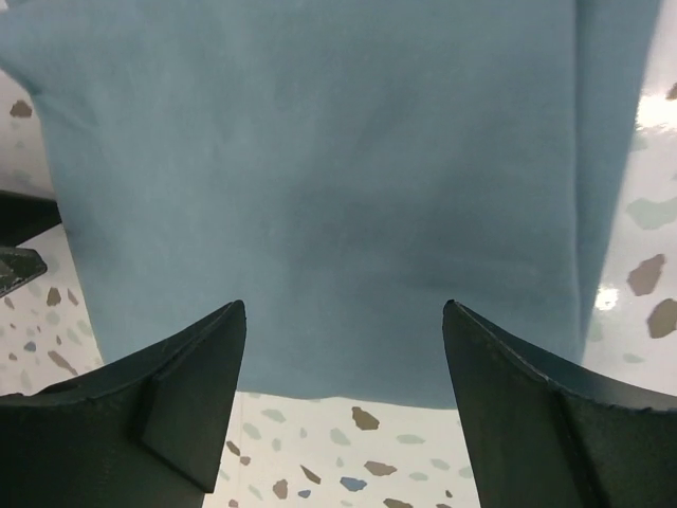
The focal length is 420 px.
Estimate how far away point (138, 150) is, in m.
0.241
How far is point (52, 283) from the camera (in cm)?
30.6
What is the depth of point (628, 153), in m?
0.173
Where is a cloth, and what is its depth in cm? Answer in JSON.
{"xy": [344, 166], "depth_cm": 21.0}
